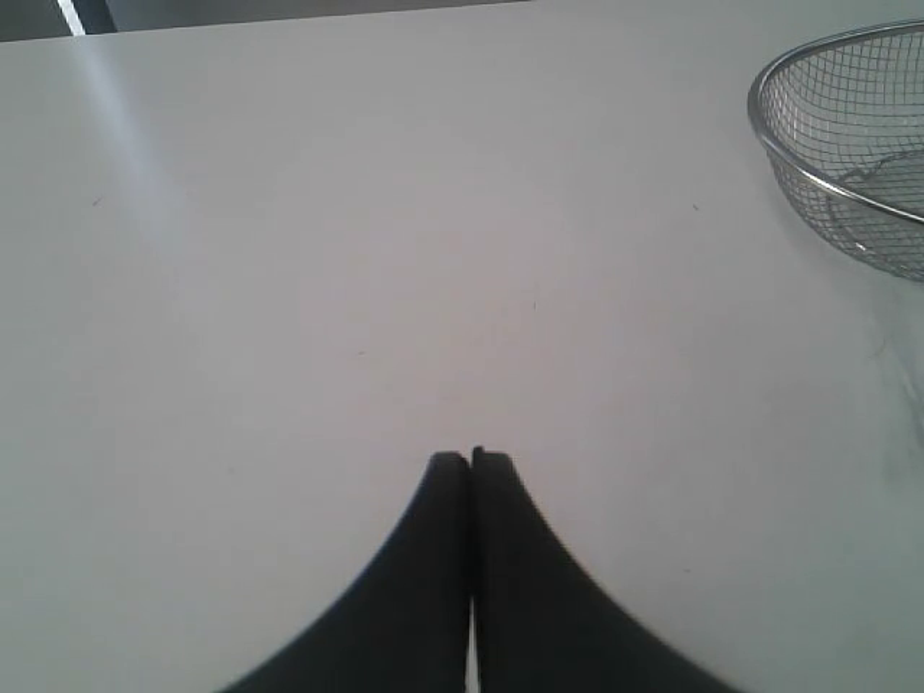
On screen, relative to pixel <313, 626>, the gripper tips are higher.
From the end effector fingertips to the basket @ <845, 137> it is 41.3 cm.
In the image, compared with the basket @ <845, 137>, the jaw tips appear lower.
